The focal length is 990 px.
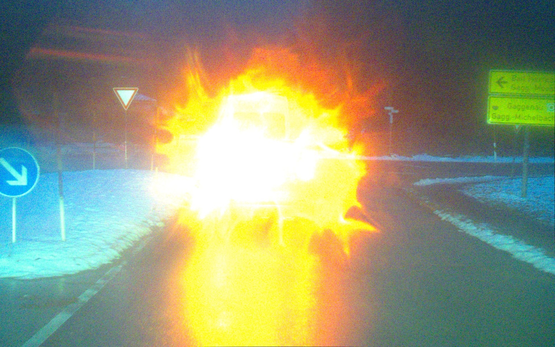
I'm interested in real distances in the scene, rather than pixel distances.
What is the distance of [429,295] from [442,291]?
0.48ft

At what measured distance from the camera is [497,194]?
82.3 ft

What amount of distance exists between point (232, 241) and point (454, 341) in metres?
8.15

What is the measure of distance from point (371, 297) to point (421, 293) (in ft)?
2.23

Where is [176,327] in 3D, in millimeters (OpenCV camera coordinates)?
(-820, 1297, 8217)

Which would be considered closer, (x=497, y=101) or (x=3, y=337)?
(x=3, y=337)

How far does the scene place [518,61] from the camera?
24.4 metres

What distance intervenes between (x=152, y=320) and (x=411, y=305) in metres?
2.53

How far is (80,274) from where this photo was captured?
11440mm

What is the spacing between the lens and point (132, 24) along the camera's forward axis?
32.8m

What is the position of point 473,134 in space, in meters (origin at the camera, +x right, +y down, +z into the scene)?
(4.93, -0.88, 24.74)

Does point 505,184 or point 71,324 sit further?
point 505,184

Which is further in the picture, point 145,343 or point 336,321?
point 336,321

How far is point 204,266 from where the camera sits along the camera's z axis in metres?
12.1

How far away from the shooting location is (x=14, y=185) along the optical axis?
11790 millimetres

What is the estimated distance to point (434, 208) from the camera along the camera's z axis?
21881 millimetres

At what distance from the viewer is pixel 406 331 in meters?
8.28

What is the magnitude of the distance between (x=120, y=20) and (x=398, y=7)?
36.1m

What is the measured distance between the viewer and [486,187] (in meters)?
24.6

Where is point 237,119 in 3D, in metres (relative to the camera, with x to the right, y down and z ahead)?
(-1.10, -1.41, 28.10)

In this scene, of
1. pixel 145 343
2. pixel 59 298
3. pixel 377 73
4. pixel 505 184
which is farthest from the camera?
pixel 377 73

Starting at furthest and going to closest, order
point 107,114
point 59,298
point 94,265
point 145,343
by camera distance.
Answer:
1. point 107,114
2. point 94,265
3. point 59,298
4. point 145,343

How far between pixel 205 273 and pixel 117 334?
3.74 metres
